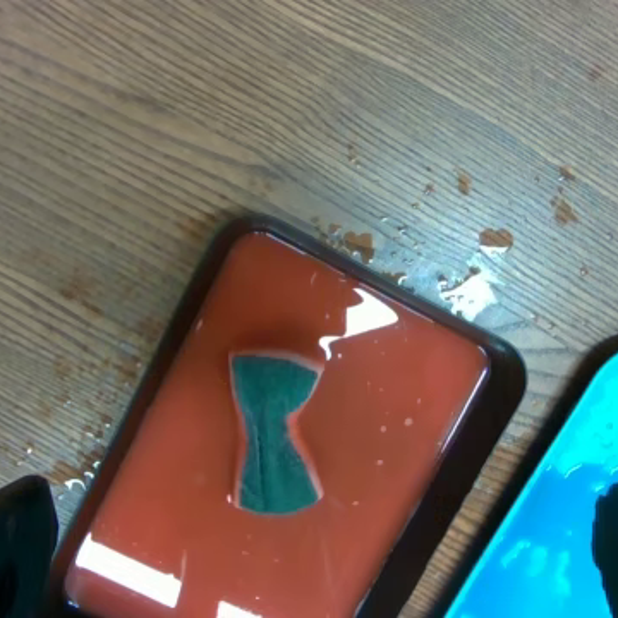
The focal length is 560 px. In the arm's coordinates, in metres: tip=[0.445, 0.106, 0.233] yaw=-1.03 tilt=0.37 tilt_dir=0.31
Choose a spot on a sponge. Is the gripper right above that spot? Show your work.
Sponge: pixel (277, 376)
Spot straight below the gripper: (290, 331)
Offset right in the image: about -0.008 m
Offset up in the image: about -0.021 m
Image right, in the arm's axes = (cos(yaw), sin(yaw)) = (cos(-1.03), sin(-1.03)) = (0.515, -0.857)
Image up, in the arm's axes = (-sin(yaw), cos(yaw)) = (0.857, 0.515)
Move = offset right * image right + offset up * image up = -0.008 * (0.515, -0.857) + (-0.021) * (0.857, 0.515) = (-0.022, -0.004) m
New position = tip + move = (0.445, 0.106) + (-0.022, -0.004) = (0.423, 0.102) m
Distance to move = sqrt((-0.022)^2 + (-0.004)^2) = 0.022 m
Lined up (within 0.02 m)? 0.022 >= 0.02, so no
